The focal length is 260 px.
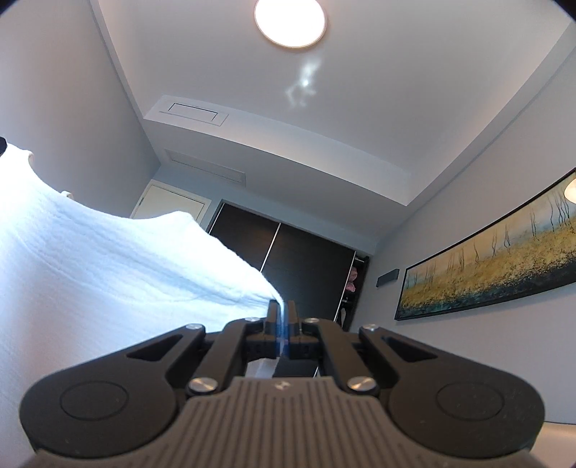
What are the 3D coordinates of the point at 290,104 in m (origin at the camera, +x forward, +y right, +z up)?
(2.035, 0.062, 1.138)

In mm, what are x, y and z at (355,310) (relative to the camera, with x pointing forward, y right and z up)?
(2822, 789, -753)

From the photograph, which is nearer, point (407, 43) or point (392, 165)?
point (407, 43)

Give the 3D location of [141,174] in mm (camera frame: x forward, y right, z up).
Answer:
(2756, -1641, 780)

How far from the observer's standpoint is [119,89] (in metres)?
1.786

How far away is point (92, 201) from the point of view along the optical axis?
2.072 m

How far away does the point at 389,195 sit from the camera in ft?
7.164

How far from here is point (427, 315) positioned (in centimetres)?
137.6

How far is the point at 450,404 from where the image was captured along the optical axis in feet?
0.140

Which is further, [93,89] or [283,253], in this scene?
[283,253]

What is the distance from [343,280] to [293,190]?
1.117m

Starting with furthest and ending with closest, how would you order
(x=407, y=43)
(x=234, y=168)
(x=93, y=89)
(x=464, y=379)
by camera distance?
(x=234, y=168)
(x=93, y=89)
(x=407, y=43)
(x=464, y=379)

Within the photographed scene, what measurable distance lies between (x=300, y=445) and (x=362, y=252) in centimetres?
308.7

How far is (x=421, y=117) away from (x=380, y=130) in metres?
0.380

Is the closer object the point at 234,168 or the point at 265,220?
the point at 234,168

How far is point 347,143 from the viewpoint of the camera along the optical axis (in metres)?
2.249

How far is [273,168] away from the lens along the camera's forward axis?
7.904 feet

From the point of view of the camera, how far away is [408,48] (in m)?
1.175

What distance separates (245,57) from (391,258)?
2.125 metres

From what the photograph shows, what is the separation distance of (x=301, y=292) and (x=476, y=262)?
193.6 centimetres

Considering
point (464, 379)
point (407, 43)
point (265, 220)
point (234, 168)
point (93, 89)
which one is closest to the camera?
point (464, 379)

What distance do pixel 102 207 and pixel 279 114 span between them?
6.387 feet

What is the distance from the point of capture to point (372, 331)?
8.5 centimetres
